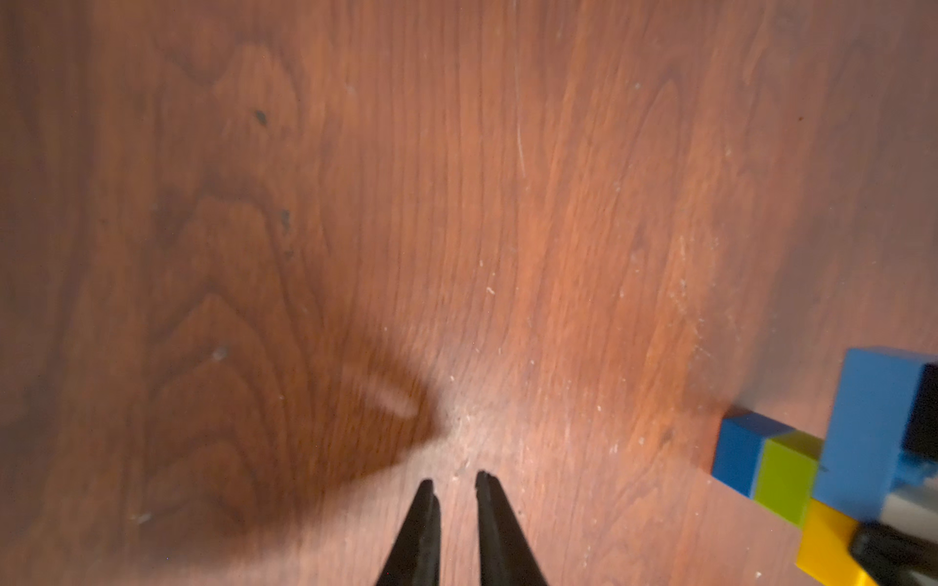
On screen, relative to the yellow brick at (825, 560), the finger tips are higher.
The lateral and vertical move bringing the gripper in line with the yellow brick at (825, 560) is 6 inches right and 2 inches down.
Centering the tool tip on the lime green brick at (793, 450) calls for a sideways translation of 6 inches right.
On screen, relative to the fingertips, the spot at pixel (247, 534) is lower.
